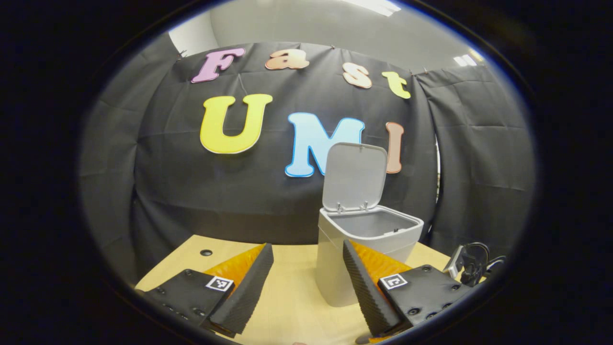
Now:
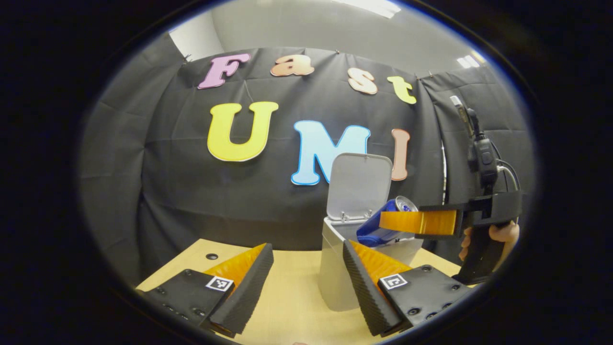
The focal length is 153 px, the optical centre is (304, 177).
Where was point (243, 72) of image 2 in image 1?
[237, 66]
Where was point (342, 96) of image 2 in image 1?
[336, 89]
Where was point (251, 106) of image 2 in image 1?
[245, 99]
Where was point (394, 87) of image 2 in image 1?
[389, 82]
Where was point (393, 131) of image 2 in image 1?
[388, 124]
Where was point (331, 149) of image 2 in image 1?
[325, 141]
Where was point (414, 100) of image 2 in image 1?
[408, 95]
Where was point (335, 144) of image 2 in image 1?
[329, 136]
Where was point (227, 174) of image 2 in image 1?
[220, 167]
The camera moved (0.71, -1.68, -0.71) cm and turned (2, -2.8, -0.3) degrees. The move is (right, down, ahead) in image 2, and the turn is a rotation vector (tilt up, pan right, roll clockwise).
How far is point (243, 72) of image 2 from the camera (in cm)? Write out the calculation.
Match in image 1: (237, 66)
Lens distortion: too large to triangulate
Depth ~ 72.5 cm
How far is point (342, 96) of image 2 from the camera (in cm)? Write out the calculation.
Match in image 1: (336, 89)
Lens distortion: too large to triangulate
Depth ~ 75.7 cm
